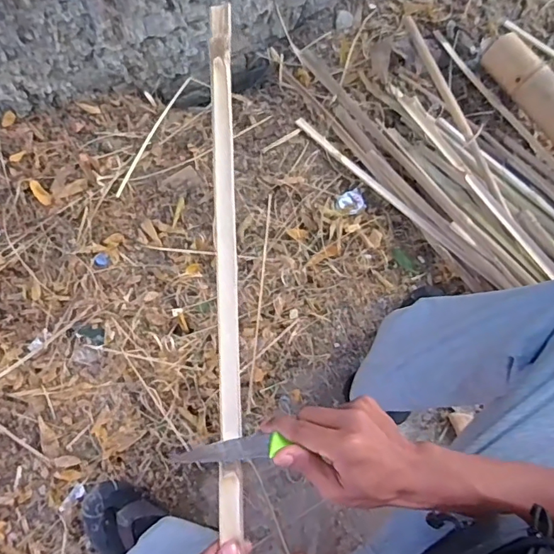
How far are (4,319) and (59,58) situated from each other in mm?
475

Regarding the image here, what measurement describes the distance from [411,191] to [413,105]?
183 millimetres

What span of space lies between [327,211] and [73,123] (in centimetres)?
52.6

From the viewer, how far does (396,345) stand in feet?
2.425

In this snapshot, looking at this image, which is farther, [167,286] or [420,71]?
[420,71]

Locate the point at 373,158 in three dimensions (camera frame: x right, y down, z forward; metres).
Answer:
(0.192, -0.236, 0.940)

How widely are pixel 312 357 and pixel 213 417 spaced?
201 millimetres

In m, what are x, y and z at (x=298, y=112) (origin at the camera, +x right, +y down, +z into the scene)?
(0.045, -0.341, 0.975)

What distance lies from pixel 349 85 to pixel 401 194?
0.268 meters

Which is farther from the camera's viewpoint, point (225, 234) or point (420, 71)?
point (420, 71)

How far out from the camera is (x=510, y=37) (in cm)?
93.2

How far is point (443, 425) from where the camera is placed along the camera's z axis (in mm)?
811

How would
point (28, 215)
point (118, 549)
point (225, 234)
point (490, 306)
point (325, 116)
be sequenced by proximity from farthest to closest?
point (325, 116) > point (28, 215) > point (118, 549) > point (490, 306) > point (225, 234)

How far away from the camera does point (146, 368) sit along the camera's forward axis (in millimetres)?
837

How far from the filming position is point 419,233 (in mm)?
919

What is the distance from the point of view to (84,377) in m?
0.827

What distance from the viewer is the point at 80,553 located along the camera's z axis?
0.757m

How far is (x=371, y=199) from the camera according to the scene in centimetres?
92.8

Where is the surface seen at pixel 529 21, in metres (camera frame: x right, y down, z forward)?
(0.536, -0.545, 0.994)

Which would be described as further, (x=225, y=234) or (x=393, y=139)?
(x=393, y=139)

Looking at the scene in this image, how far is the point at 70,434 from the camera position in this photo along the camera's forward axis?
805 mm

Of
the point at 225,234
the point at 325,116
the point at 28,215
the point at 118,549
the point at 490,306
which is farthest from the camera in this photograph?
the point at 325,116

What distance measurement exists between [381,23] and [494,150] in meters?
0.369
